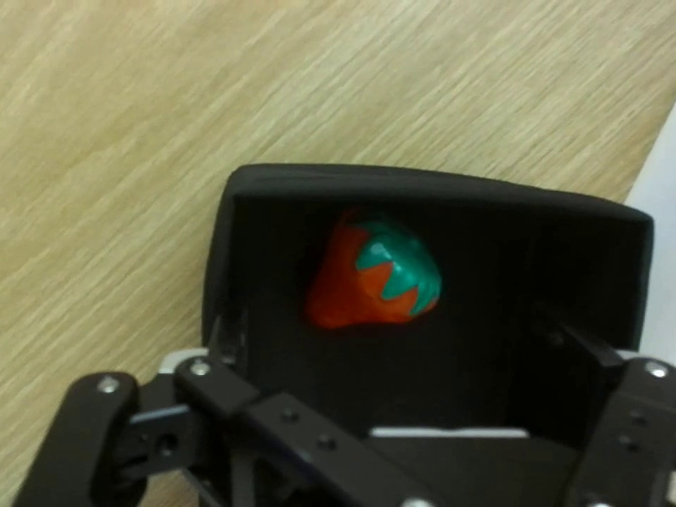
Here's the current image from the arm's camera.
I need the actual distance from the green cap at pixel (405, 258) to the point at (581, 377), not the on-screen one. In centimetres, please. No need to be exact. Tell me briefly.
Roughly 7 centimeters in a straight line.
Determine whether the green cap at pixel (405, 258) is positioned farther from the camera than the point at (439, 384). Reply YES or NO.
NO.
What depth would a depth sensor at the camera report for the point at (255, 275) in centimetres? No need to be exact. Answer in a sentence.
That's 21 centimeters.
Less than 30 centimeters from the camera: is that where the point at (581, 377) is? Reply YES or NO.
YES.
